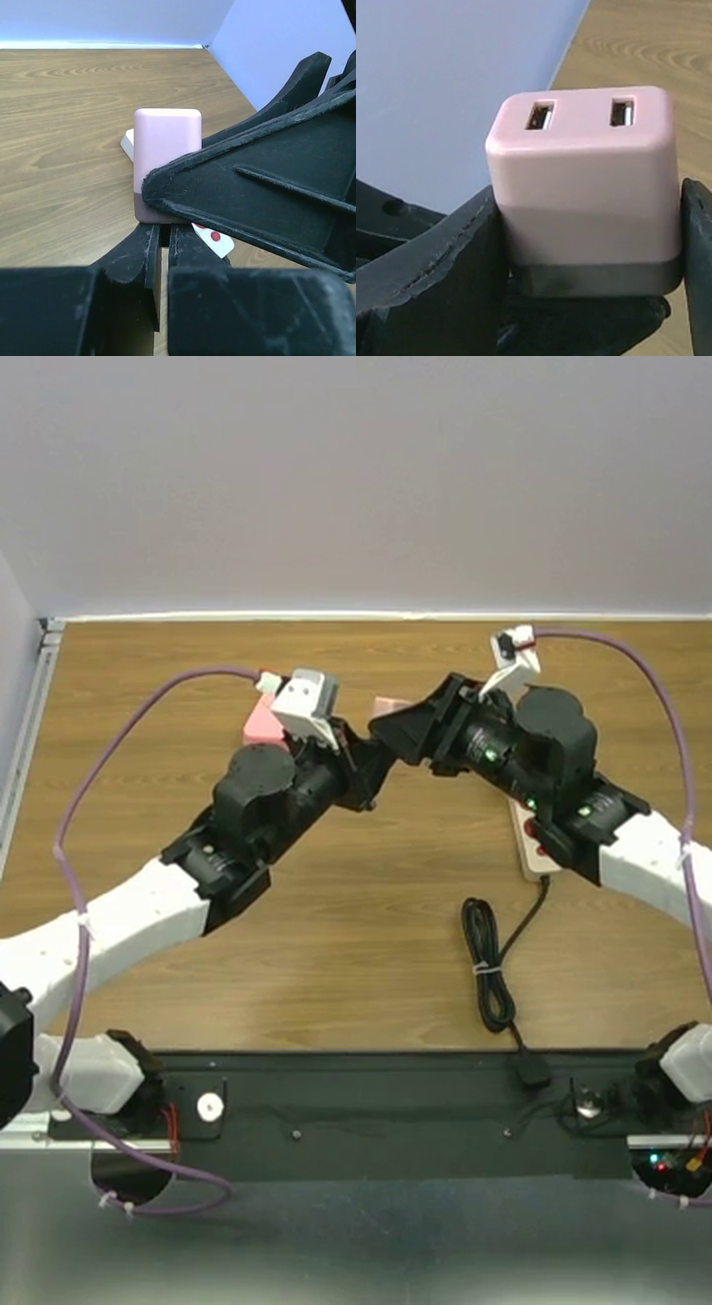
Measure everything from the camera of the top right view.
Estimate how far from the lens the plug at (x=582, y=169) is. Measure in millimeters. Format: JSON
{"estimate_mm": 118}
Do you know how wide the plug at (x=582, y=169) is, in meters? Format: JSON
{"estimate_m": 0.039}
